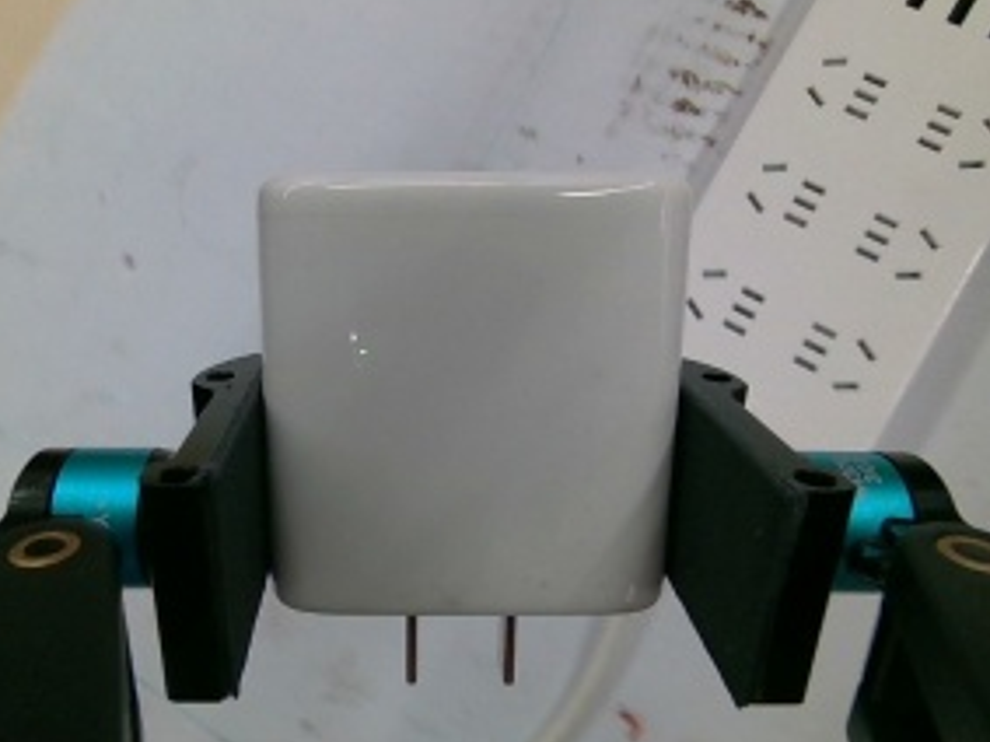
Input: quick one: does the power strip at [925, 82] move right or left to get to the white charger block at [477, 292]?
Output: Left
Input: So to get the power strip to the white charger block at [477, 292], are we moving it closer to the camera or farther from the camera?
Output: Closer
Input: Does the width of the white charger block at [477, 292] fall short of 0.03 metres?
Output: Nope
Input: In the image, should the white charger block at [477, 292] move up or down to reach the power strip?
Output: Up
